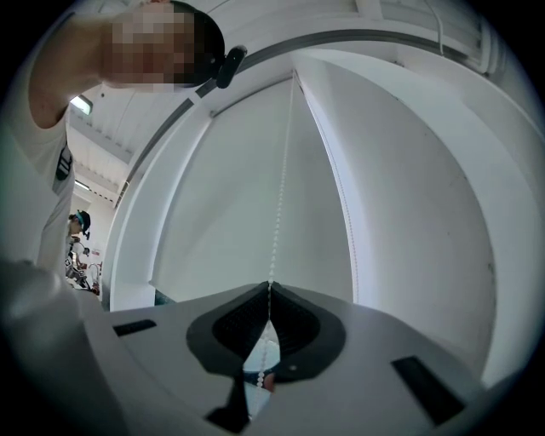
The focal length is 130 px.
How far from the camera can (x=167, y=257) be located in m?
0.400

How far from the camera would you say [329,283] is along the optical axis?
0.188m

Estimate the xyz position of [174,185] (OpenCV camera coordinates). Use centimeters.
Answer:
(-53.2, -18.9, 59.6)

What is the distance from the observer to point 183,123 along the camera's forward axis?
0.649 meters

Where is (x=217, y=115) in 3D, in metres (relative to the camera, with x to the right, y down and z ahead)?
(-0.465, -0.892, 0.873)

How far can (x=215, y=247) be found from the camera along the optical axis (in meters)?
0.311

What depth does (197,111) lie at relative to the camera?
74.6 cm

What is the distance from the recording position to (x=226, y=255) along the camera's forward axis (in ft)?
0.948

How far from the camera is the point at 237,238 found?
0.965 ft

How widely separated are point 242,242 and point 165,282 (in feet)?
1.224

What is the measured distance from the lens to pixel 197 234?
359mm

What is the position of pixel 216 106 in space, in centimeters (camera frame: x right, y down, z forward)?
(-48.2, -99.1, 85.3)

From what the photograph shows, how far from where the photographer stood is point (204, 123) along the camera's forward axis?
81.6 centimetres
